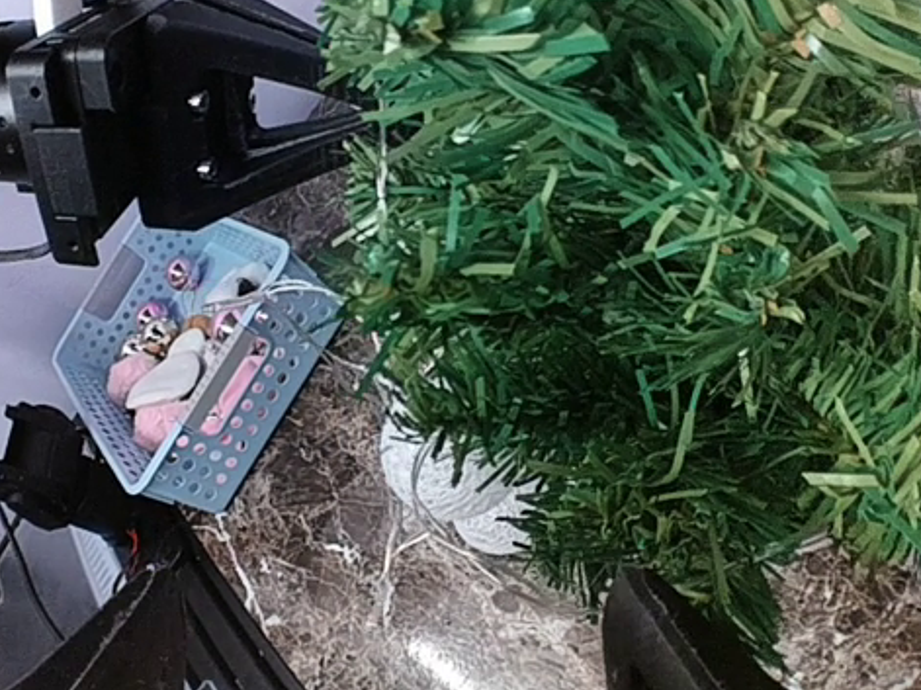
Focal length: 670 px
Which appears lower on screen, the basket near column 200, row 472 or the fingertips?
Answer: the fingertips
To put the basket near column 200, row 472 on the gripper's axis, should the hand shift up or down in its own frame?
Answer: down
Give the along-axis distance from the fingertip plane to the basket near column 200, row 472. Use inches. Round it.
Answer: 11 inches
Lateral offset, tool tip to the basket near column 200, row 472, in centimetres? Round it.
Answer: 14 centimetres left
